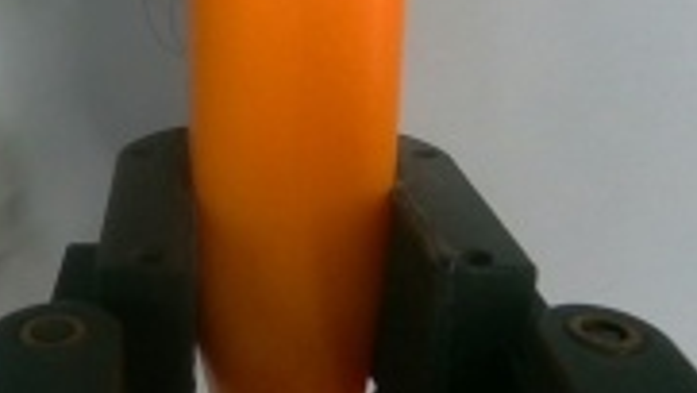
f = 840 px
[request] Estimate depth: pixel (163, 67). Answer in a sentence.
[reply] Pixel (163, 67) sits about 5.8 inches away.
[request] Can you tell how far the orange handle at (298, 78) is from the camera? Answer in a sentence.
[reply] I'd estimate 3.3 inches.
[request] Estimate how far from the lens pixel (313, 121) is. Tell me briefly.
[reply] About 3.4 inches.
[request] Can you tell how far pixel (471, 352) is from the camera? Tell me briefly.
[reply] 3.2 inches, roughly.
